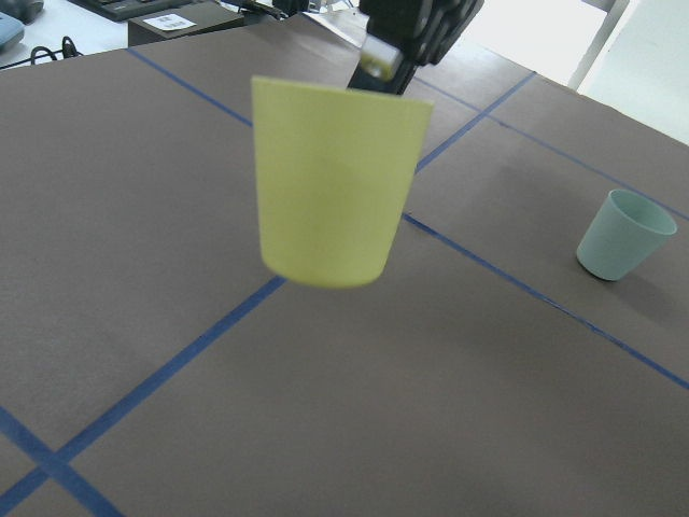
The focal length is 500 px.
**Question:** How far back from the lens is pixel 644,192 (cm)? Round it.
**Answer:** about 84 cm

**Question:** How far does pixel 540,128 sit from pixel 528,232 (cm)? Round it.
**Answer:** about 38 cm

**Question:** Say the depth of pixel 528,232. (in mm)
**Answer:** about 627 mm

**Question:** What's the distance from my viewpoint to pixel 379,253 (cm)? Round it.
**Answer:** about 27 cm

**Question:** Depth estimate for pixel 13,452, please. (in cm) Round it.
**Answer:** about 28 cm

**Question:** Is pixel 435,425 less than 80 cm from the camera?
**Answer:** yes

